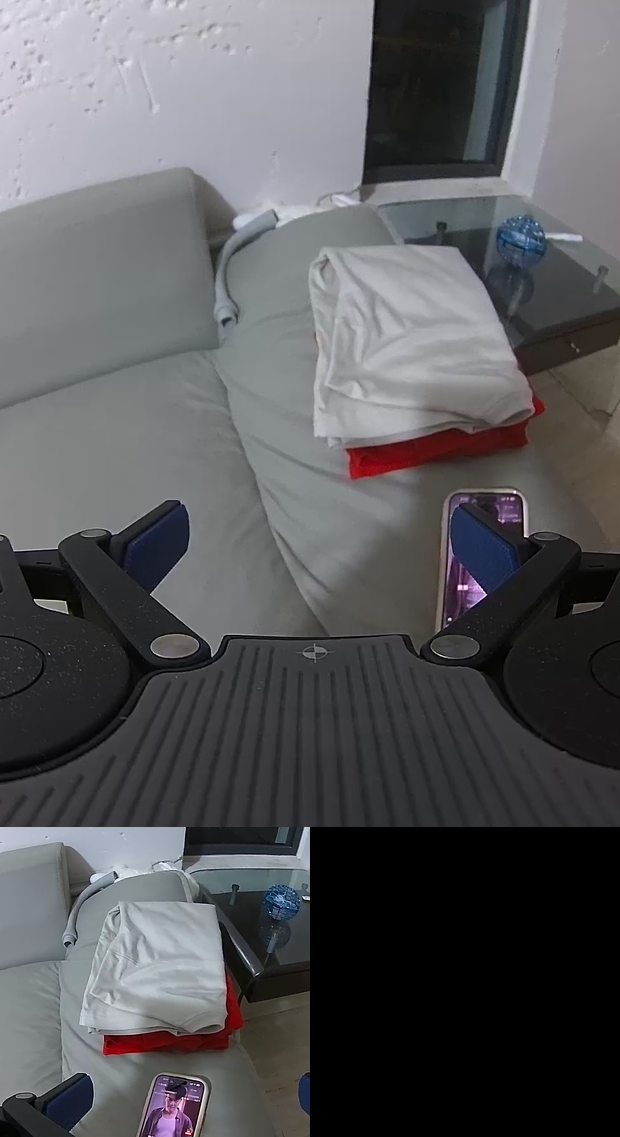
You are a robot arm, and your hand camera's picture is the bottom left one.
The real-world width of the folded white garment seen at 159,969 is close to 21.7 centimeters.
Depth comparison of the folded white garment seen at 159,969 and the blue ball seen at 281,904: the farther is the blue ball.
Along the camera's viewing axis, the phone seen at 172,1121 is 40.4 centimeters out.
